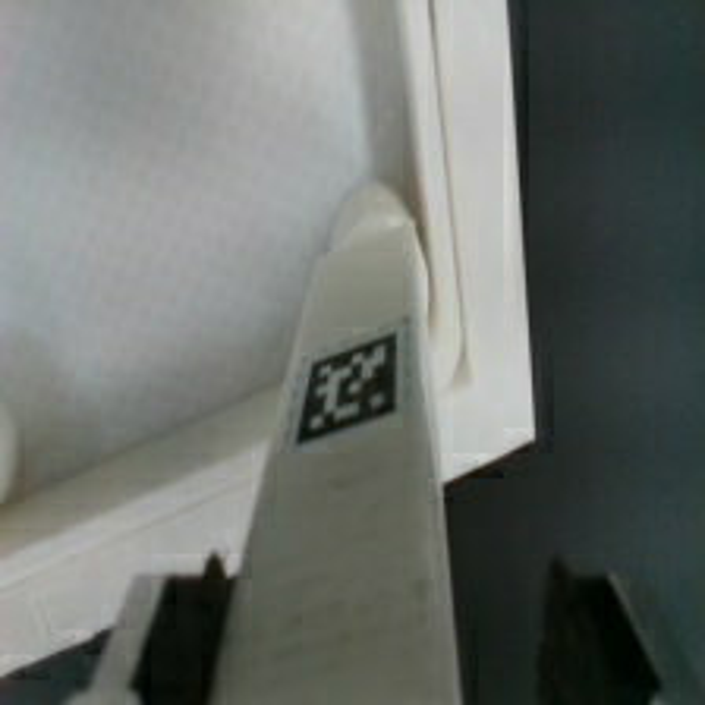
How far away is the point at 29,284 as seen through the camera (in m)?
0.185

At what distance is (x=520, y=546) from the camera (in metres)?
0.226

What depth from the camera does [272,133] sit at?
178 millimetres

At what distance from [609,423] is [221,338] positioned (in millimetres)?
163

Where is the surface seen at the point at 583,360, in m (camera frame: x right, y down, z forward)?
(0.093, 0.003, 0.206)

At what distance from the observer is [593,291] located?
199mm

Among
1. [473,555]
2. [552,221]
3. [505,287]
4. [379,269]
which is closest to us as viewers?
[379,269]

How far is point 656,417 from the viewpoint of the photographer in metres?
0.213

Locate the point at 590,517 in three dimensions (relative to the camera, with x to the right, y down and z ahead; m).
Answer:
(0.104, 0.043, 0.224)

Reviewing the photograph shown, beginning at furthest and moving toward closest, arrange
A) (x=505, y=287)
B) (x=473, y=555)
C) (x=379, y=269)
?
(x=473, y=555)
(x=505, y=287)
(x=379, y=269)

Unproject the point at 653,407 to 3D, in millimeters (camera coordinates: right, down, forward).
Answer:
(126, 14, 212)

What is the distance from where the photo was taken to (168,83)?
0.565ft

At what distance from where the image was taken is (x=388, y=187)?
0.179 metres

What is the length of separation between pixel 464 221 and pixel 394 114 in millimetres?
36

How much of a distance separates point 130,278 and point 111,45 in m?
0.047

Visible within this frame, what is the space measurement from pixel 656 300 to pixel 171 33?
19.2 centimetres

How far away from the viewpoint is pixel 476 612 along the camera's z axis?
0.766ft

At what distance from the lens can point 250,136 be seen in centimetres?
17.8

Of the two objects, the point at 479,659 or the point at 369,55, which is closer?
the point at 369,55

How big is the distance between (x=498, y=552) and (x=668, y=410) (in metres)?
0.079

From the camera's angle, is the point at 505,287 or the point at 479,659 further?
the point at 479,659

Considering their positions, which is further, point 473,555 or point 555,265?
point 473,555
